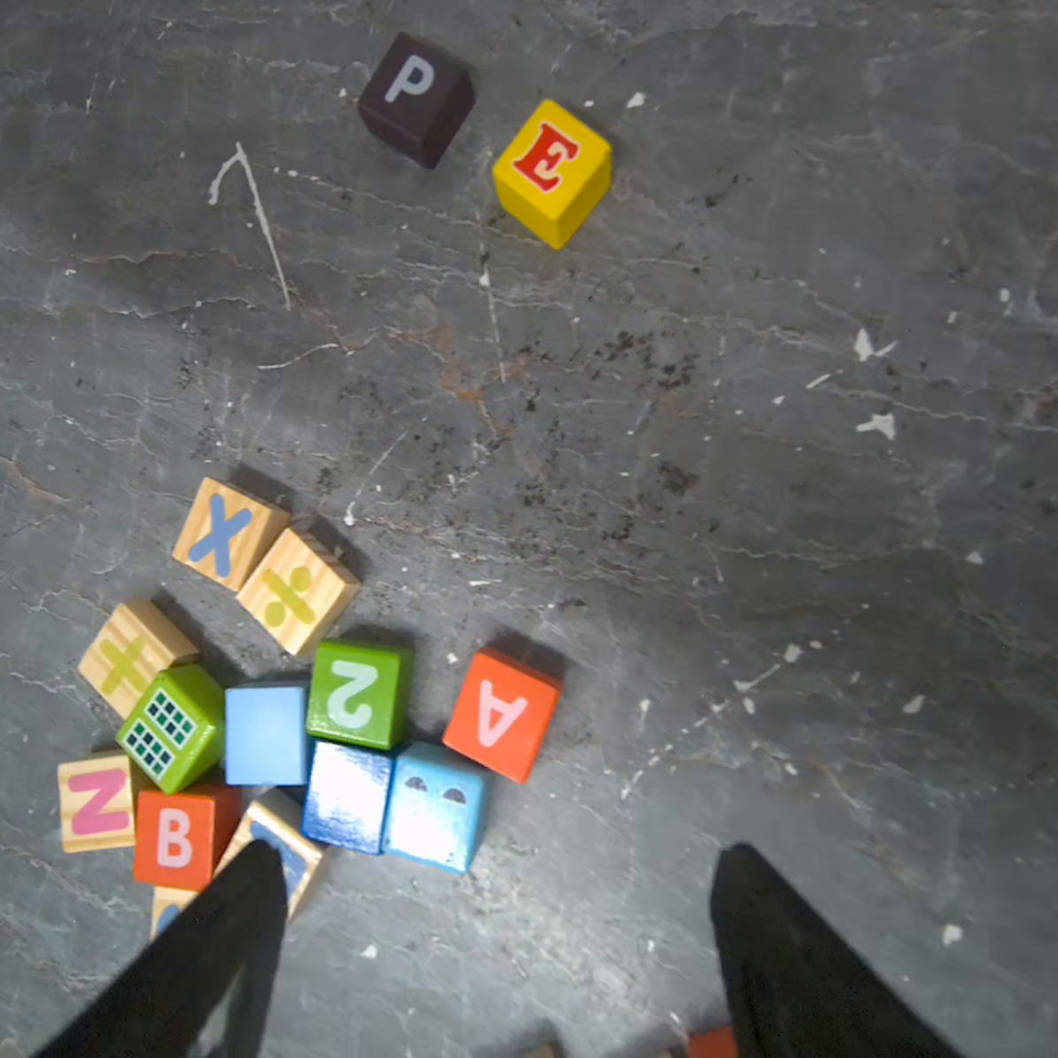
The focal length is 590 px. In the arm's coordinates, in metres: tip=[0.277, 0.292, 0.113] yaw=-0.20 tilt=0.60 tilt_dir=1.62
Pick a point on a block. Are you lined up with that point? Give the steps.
Block: pixel (504, 711)
Where the gripper would land, going straight down: (562, 729)
Offset right in the image ≈ -0.017 m
Offset up in the image ≈ 0.007 m
Image right, in the arm's axes = (cos(yaw), sin(yaw)) = (cos(-0.20), sin(-0.20)) = (0.980, -0.199)
Image up, in the arm's axes = (-sin(yaw), cos(yaw)) = (0.199, 0.980)
Move = offset right × image right + offset up × image up = -0.017 × (0.980, -0.199) + 0.007 × (0.199, 0.980) = (-0.015, 0.010) m
New position = tip + move = (0.277, 0.292) + (-0.015, 0.010) = (0.262, 0.302) m
Distance to move = √((-0.015)² + 0.010²) = 0.018 m
Lined up (within 0.02 m)? 0.018 < 0.02, so yes
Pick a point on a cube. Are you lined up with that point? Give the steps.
Cube: pixel (434, 817)
Where the gripper would land, going straight down: (562, 729)
Offset right in the image ≈ -0.039 m
Offset up in the image ≈ -0.024 m
Image right, in the arm's axes = (cos(yaw), sin(yaw)) = (cos(-0.20), sin(-0.20)) = (0.980, -0.199)
Image up, in the arm's axes = (-sin(yaw), cos(yaw)) = (0.199, 0.980)
Move = offset right × image right + offset up × image up = -0.039 × (0.980, -0.199) + (-0.024) × (0.199, 0.980) = (-0.043, -0.016) m
New position = tip + move = (0.277, 0.292) + (-0.043, -0.016) = (0.234, 0.276) m
Distance to move = √((-0.043)² + (-0.016)²) = 0.046 m
Lined up (within 0.02 m)? 0.046 ≥ 0.02, so no
